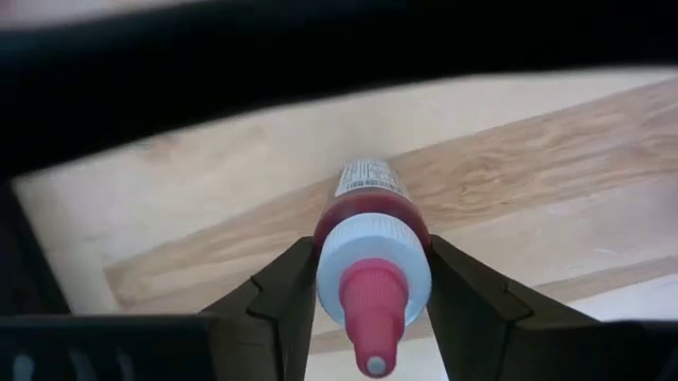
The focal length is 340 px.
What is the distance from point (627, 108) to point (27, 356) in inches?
8.36

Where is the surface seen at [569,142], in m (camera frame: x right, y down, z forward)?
(0.110, -0.025, 0.164)

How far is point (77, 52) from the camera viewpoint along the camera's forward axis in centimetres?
19.0

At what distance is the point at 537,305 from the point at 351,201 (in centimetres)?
5.1

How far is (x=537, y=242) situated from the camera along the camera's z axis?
6.93 inches

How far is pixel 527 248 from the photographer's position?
0.583 ft

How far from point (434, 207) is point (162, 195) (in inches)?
6.14

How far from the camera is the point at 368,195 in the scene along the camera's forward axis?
3.80 inches

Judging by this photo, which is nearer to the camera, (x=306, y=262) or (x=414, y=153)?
(x=306, y=262)

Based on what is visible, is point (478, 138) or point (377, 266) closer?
point (377, 266)

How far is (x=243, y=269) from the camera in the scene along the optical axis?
0.672ft

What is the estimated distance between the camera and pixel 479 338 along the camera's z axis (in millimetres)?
71

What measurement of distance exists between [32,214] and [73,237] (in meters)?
0.029

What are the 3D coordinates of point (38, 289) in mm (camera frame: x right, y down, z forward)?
(-176, 55, 198)

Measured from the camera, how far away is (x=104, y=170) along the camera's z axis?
0.669ft

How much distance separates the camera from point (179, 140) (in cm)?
19.2

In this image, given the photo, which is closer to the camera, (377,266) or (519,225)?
(377,266)
